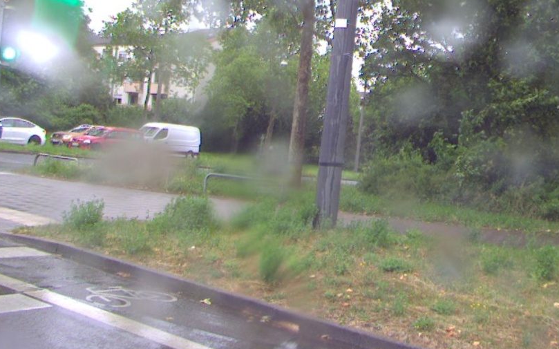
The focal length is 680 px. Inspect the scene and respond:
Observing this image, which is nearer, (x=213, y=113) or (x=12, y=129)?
(x=12, y=129)

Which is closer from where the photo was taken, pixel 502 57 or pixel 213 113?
pixel 502 57

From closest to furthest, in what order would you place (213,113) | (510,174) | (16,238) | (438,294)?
1. (438,294)
2. (16,238)
3. (510,174)
4. (213,113)

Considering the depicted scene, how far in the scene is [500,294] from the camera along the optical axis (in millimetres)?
6901

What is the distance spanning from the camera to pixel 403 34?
101 ft

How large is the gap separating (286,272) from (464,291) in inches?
77.7

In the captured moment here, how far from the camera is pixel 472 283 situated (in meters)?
7.22

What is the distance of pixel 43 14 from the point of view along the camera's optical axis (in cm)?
4211

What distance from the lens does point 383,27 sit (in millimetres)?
34021

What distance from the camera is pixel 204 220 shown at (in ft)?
31.6

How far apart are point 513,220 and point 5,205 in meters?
9.71

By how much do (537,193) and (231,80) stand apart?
4839 cm

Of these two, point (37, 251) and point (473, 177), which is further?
point (473, 177)

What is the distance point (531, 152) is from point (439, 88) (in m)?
12.5

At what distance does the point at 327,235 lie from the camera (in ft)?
31.6

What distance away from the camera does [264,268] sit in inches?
285

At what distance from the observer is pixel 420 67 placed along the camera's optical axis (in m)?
33.7

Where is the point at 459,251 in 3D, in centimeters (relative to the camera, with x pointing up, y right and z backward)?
(-100, 241, -889)

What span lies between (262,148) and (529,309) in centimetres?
6312

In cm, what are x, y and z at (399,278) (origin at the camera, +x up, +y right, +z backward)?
(-111, 134, -746)

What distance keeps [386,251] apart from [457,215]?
627 centimetres

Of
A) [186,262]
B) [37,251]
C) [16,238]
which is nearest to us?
[186,262]

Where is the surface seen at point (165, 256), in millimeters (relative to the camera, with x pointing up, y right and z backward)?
(-934, -1322, -8300)
